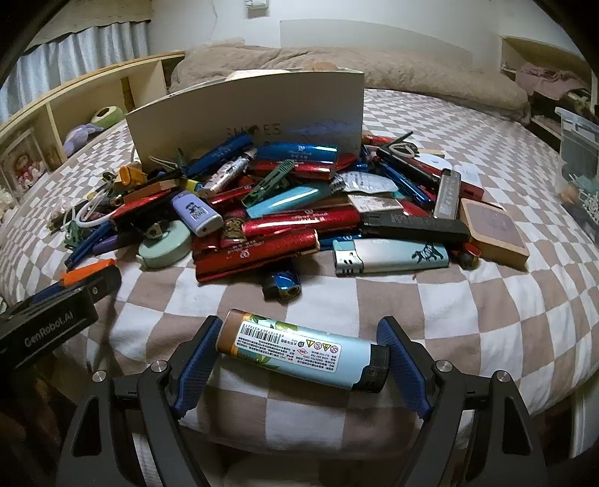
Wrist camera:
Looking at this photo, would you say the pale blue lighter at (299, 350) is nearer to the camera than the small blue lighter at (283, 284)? Yep
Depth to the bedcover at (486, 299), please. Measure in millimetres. 115 mm
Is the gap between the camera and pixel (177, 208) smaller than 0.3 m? Yep
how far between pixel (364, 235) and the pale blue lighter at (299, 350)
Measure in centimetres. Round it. 9 cm
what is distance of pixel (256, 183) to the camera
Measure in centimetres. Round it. 20 cm
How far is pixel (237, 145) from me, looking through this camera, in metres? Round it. 0.22 m
